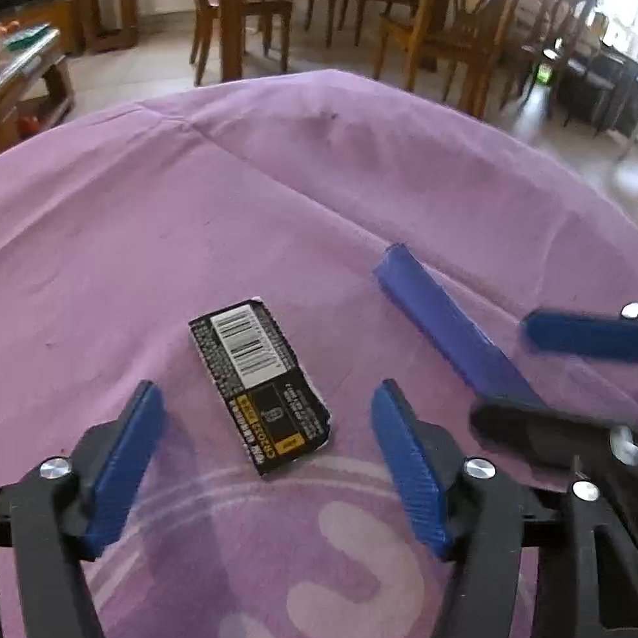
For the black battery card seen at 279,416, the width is 2.8 cm.
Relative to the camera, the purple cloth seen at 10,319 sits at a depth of 15.0 cm.
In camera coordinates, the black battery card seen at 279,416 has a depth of 12.2 cm.
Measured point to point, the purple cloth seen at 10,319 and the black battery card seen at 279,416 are 12.2 cm apart.
